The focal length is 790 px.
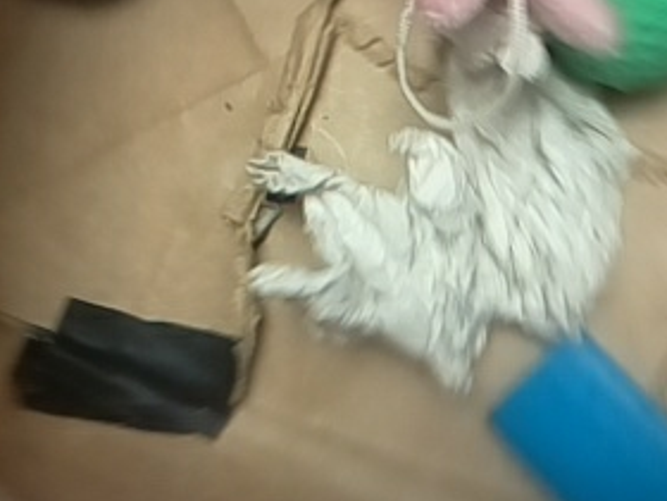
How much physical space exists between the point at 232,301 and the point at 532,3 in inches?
3.98

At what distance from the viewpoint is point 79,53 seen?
20.2 centimetres

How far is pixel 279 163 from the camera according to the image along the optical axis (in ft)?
0.556

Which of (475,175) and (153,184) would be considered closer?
(475,175)

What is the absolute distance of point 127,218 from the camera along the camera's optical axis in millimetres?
200

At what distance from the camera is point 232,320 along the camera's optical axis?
195 mm

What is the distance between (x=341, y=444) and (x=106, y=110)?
0.099m

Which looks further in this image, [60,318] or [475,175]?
[60,318]

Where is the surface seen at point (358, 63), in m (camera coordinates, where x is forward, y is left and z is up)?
(0.193, -0.006, 0.045)

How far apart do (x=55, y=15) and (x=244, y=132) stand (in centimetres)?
5.4

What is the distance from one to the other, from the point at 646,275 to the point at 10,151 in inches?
6.15

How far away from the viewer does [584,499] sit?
169mm

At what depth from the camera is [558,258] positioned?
16.1 cm

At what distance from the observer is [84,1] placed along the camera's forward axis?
0.661 feet

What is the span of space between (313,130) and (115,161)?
0.049 m

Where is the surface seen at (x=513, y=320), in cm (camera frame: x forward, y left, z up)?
(17.1, -3.9, -1.5)

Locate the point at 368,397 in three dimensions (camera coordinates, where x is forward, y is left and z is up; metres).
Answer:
(0.191, -0.008, -0.035)

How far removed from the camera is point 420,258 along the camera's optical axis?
0.519 feet

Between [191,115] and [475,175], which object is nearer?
[475,175]

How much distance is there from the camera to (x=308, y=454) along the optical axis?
193 millimetres

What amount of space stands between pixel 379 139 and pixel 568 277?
58mm
